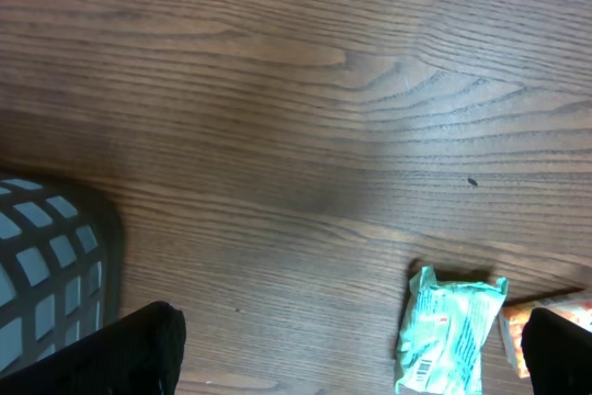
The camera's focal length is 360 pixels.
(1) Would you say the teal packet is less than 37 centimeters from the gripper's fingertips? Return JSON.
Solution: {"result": true}
